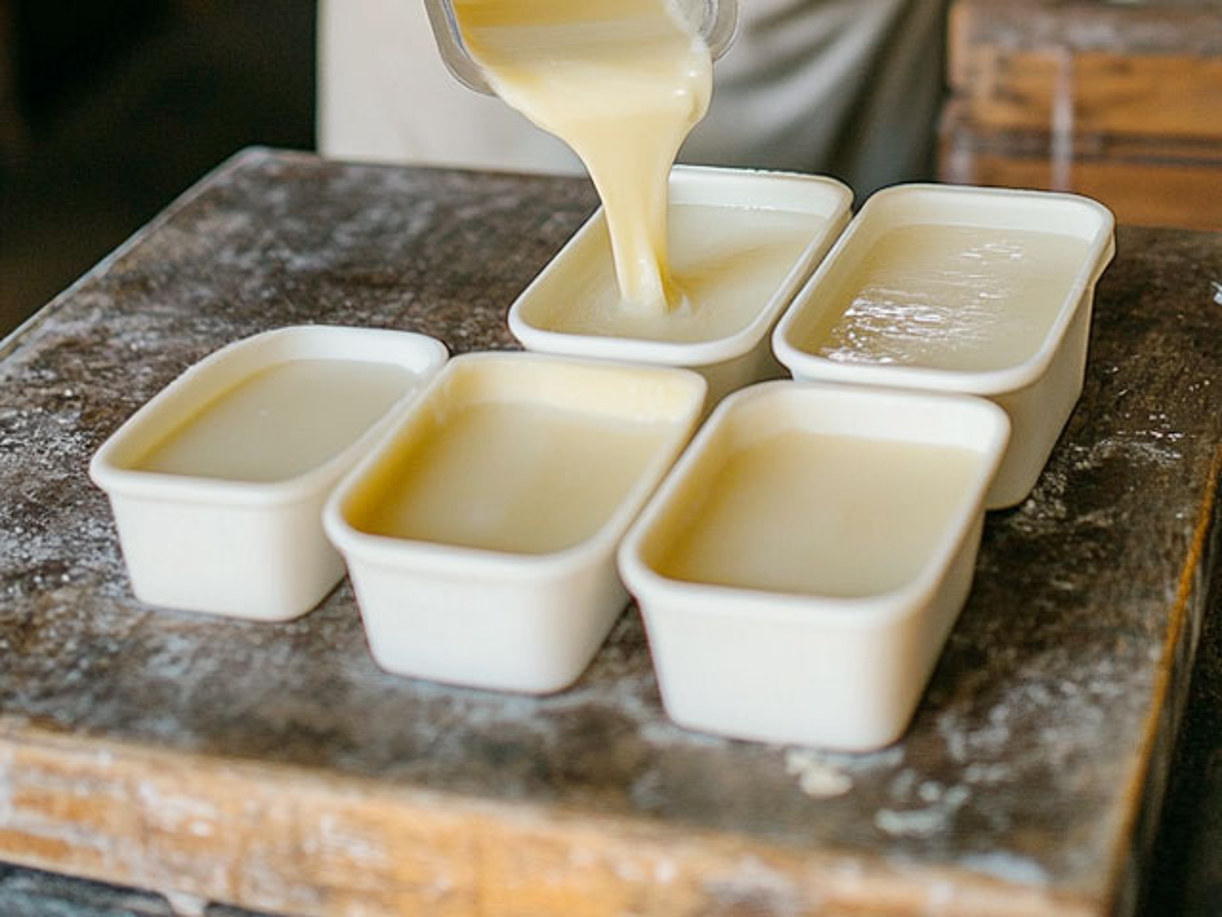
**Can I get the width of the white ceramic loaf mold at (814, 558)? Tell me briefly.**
Best guess: 10.2 cm.

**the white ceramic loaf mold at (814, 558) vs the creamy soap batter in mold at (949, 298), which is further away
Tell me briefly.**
The creamy soap batter in mold.

